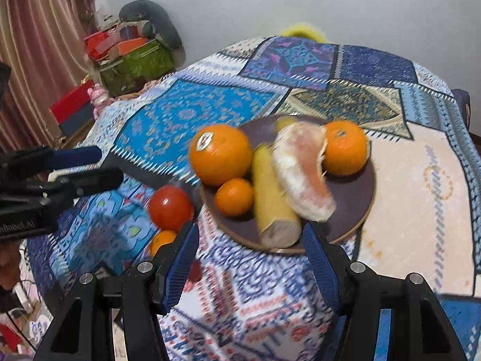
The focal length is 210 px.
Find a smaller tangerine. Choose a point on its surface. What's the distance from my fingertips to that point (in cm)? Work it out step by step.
Where the fingertips would meet: pixel (251, 232), depth ≈ 12.9 cm
Smaller tangerine: pixel (234, 196), depth ≈ 18.9 cm
Forward = object depth − fingertip depth = 18.9 − 12.9 = 6.0 cm
Right of the fingertips ≈ -1.4 cm
Down from the fingertips ≈ -1.7 cm
Distance = √(forward² + right² + down²) = √(6.0² + (-1.4)² + (-1.7)²) = 6.4 cm
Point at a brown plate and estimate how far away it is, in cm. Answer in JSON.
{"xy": [354, 192], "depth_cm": 20.3}
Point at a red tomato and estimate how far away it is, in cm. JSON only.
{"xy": [171, 208], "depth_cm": 19.2}
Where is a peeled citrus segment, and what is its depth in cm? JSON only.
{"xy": [302, 170], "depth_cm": 16.6}
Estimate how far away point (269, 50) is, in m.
0.479
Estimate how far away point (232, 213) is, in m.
0.192
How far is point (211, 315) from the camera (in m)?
0.147
